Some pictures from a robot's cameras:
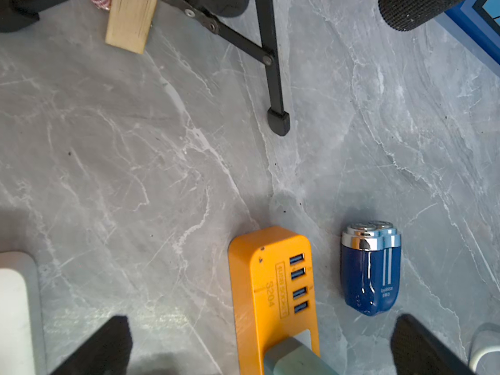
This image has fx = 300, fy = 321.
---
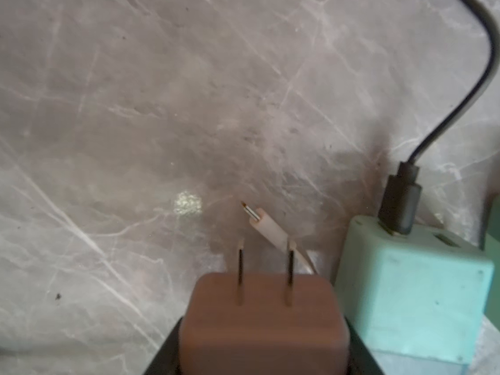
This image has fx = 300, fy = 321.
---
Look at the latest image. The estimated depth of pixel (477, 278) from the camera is 8.8 cm.
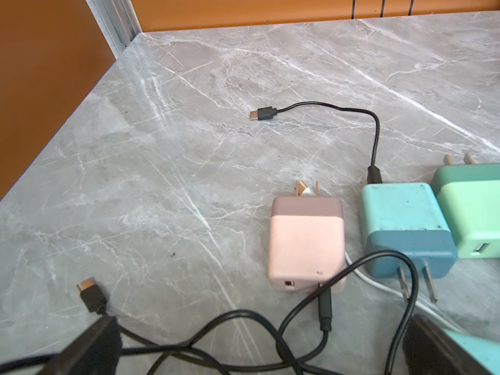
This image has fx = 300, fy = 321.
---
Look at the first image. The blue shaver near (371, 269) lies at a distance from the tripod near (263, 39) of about 18.6 cm.
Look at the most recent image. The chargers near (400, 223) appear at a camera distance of 15.8 cm.
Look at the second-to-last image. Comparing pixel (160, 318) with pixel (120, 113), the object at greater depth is pixel (160, 318).
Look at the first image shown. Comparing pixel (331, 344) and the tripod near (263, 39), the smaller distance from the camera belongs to the tripod near (263, 39).
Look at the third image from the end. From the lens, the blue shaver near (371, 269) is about 24.2 cm away.
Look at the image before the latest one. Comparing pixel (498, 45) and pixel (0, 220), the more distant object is pixel (0, 220).
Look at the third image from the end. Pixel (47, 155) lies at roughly 16.0 cm from the camera.
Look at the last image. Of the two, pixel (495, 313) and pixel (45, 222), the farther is pixel (45, 222).
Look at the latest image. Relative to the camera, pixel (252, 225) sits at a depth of 20.5 cm.
